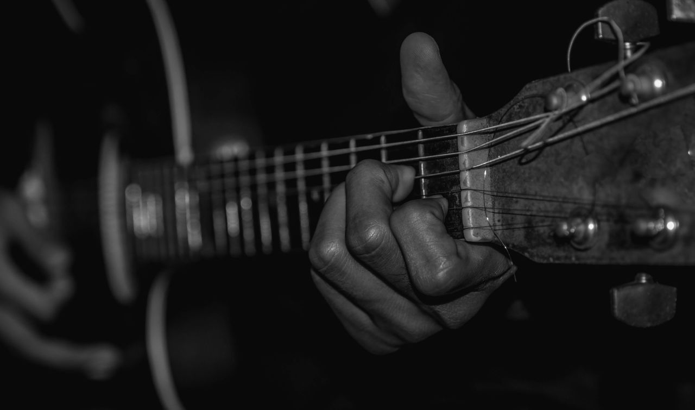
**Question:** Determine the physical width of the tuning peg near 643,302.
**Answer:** 2.1 centimetres

